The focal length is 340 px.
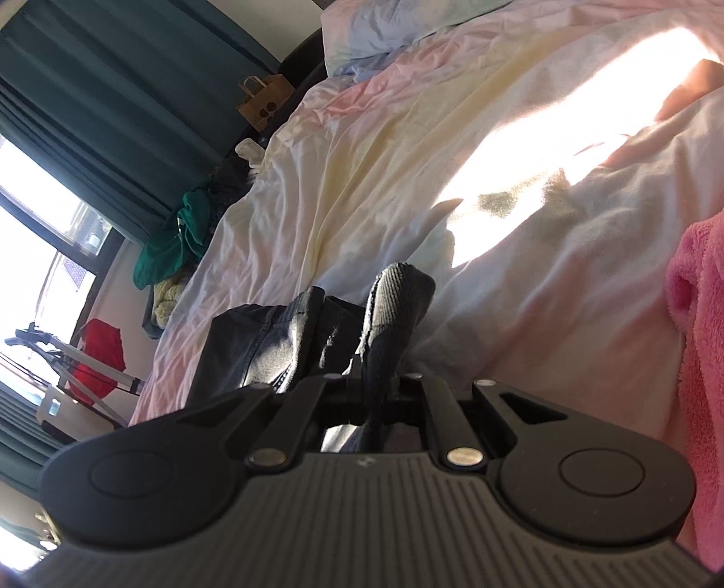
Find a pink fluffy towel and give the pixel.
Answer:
[701, 316]

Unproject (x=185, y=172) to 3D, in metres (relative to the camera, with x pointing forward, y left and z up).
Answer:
(1.498, 0.943, 0.558)

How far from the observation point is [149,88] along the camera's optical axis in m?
1.274

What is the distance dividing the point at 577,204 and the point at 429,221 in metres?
0.138

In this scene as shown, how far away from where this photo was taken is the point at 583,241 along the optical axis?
175 millimetres

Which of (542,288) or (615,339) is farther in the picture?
(542,288)

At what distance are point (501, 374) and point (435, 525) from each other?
15.5 centimetres

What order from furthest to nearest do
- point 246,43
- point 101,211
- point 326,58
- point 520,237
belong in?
point 246,43 → point 101,211 → point 326,58 → point 520,237

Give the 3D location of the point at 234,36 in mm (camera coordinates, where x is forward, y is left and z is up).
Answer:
(1476, 782, 1429)

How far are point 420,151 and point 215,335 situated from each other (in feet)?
1.133

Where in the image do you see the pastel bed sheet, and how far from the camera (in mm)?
[407,158], 366 mm

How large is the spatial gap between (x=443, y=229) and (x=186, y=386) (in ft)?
1.522

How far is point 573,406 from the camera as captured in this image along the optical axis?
139 mm

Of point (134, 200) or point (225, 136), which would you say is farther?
point (225, 136)

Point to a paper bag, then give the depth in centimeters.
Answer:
(262, 99), 142.7 centimeters

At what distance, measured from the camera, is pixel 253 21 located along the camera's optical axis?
4.603 ft

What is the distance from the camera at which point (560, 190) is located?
0.208 metres

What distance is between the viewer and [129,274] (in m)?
1.472

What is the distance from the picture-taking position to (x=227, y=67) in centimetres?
151.7

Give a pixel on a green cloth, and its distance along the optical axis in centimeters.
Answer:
(177,239), 138.7 centimeters

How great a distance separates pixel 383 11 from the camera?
1.996 ft
